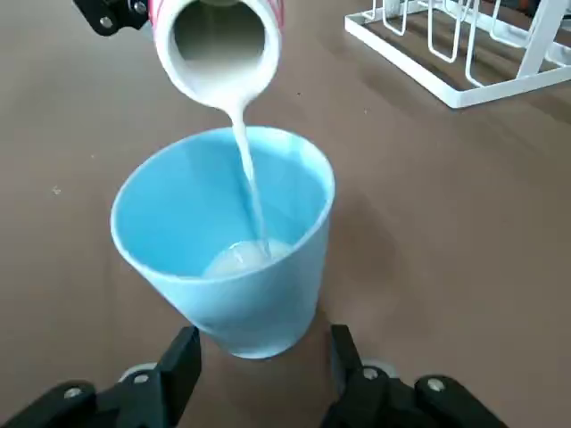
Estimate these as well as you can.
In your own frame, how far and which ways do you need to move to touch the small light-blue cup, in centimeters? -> Left by 3.5 centimetres; up by 5.8 centimetres; back by 0.5 centimetres
